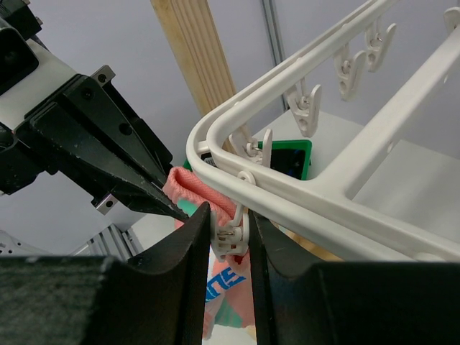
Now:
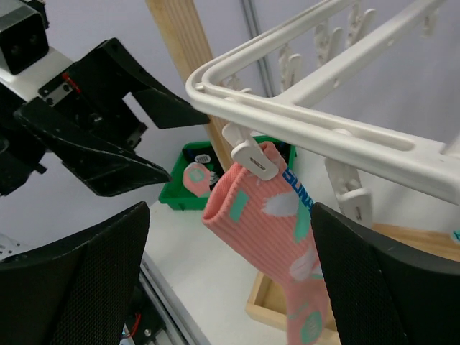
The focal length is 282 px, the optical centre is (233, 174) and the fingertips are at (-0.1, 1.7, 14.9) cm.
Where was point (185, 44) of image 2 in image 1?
[194, 49]
